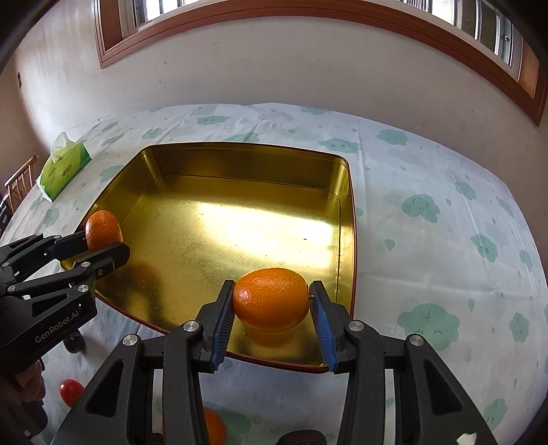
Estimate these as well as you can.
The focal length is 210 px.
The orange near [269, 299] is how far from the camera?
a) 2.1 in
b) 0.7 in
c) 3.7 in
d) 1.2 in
c) 3.7 in

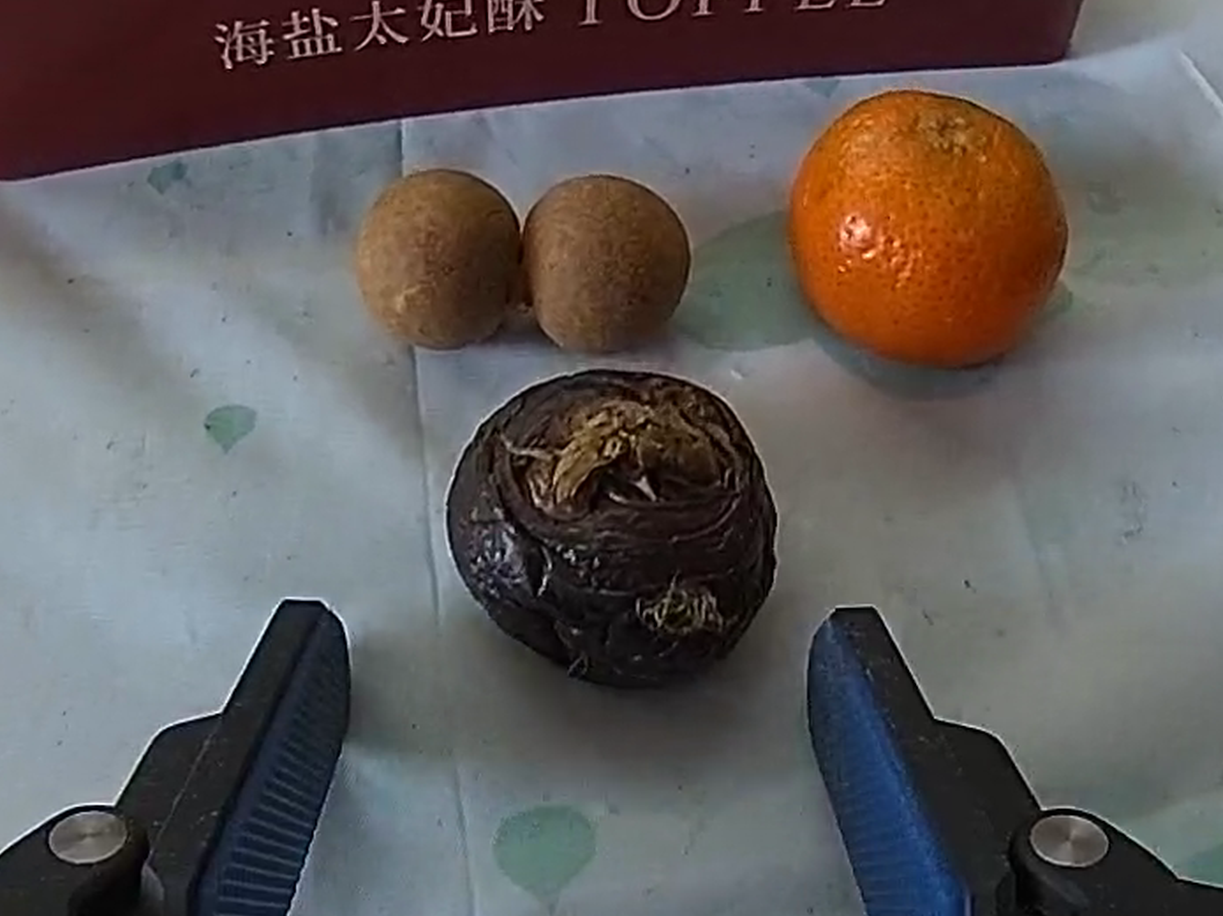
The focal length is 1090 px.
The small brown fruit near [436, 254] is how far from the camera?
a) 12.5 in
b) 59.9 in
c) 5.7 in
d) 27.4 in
c) 5.7 in

